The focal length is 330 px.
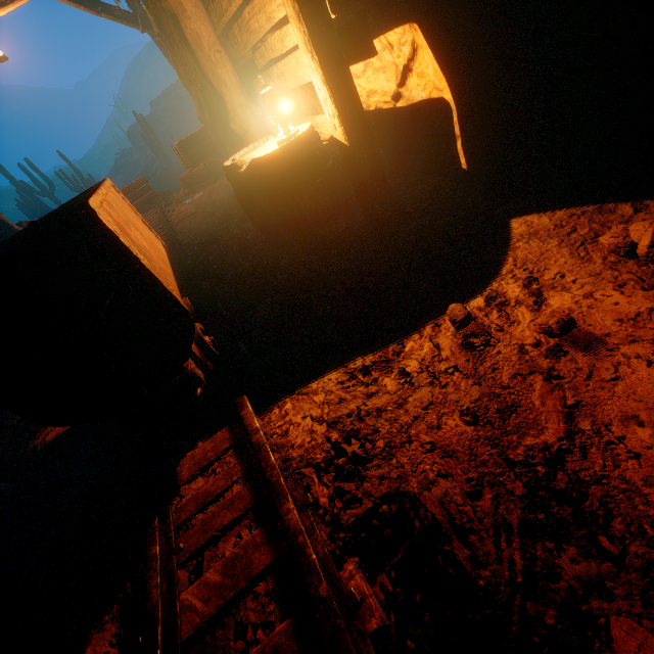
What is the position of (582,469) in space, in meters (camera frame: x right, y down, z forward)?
(0.98, 0.55, 1.26)

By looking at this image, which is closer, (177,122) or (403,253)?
(403,253)

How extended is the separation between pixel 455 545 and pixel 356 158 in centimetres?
270

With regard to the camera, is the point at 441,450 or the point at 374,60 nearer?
the point at 441,450

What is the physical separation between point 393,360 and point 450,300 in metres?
0.61

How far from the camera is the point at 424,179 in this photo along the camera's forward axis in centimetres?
354

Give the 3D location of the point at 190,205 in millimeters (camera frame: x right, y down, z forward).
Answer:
(-3192, -2834, 7652)

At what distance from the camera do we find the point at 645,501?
113 cm

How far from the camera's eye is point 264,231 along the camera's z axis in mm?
3650

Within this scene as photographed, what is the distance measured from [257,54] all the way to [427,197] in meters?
2.46

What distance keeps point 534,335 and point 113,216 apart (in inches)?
93.6

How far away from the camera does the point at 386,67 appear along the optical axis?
2.97m

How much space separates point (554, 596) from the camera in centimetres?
107

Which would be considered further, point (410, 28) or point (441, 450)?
point (410, 28)

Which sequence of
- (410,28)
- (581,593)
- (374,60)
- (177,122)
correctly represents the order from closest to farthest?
(581,593) < (410,28) < (374,60) < (177,122)

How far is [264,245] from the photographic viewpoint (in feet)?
13.1

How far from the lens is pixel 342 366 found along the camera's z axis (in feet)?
6.61

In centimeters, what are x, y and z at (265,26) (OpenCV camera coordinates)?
(-58, -284, 309)

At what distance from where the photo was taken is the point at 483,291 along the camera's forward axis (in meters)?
2.10

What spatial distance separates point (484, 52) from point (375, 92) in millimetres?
1419

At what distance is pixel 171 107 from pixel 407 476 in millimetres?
40545

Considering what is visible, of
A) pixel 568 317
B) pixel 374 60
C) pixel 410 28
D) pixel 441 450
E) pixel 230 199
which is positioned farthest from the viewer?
pixel 230 199

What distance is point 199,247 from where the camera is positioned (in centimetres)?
495
